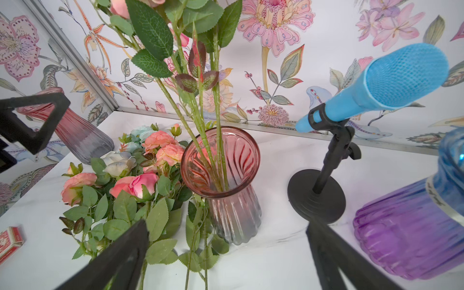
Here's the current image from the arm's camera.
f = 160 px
Q1. Switching this landscape shot to portrait by rotating it 90 degrees to the right, is the vase at (234, 204) below or above the blue microphone at (403, 76)?
A1. Above

Q2. If a plate must go to the left of both the vase at (234, 204) and the blue microphone at (403, 76) in the image, which one must it go beside, the vase at (234, 204) or the blue microphone at (403, 76)?
A2. The vase

Q3. If a wipe transition reveals the image starting from the right edge, is the gripper revealed before or after the stem at (264, 51)?
A3. After

